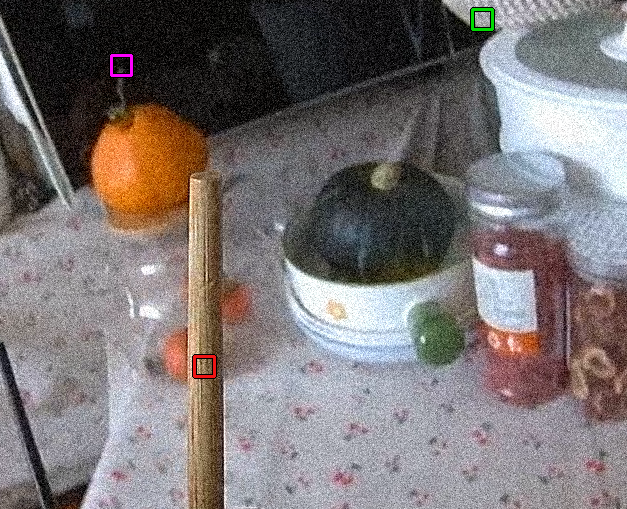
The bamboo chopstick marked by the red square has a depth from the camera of 120 millimeters.
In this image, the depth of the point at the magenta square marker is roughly 547 millimeters.
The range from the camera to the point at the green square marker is 513 millimeters.
